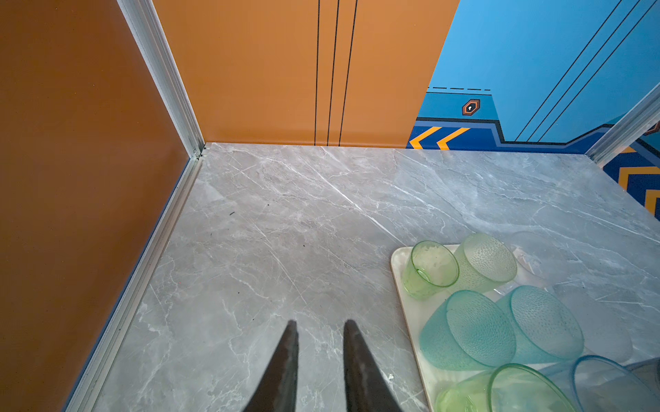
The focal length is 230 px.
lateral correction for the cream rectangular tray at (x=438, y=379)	Right.
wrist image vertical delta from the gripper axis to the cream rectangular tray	Down: 11 in.
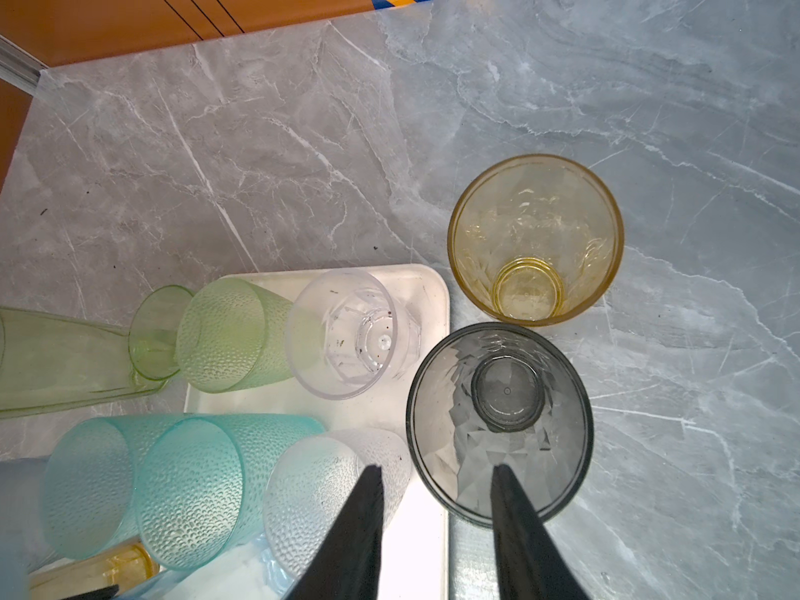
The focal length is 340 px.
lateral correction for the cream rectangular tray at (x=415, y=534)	Left.
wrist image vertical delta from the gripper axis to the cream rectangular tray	Down: 8 in.
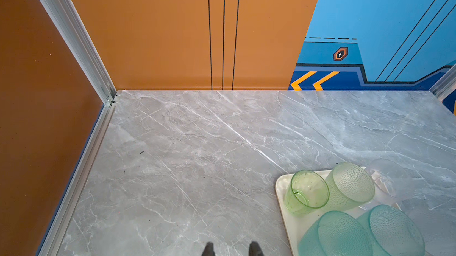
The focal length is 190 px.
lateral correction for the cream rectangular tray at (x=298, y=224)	Right.
